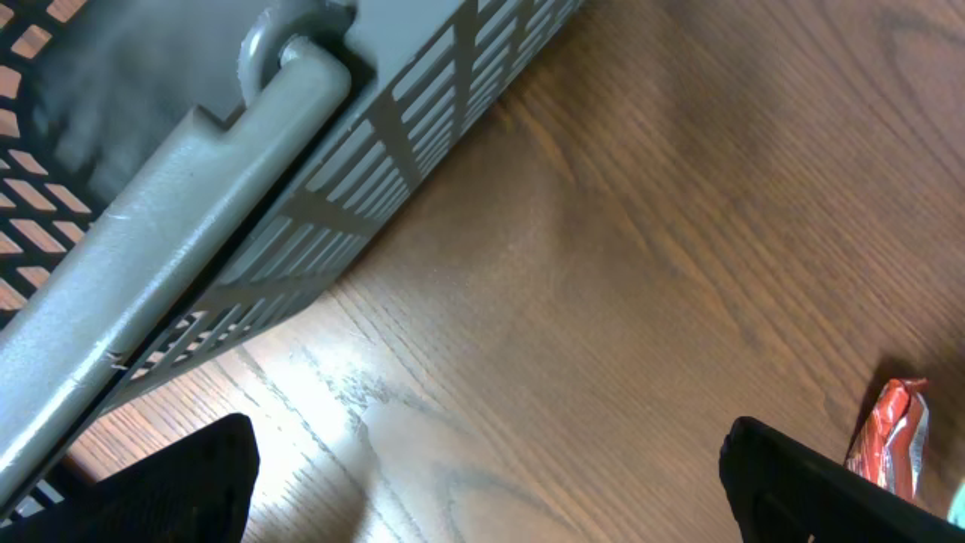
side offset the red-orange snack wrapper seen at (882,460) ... Right by 0.267 m.
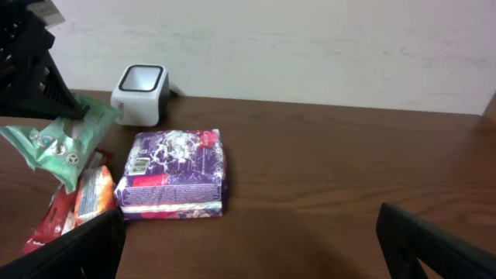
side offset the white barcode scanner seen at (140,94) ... Left by 0.193 m.
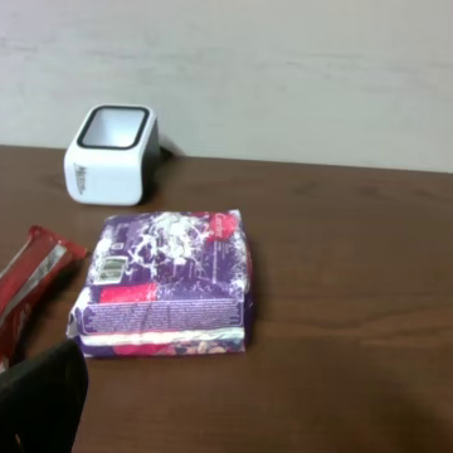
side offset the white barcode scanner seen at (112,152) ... Left by 0.193 m.
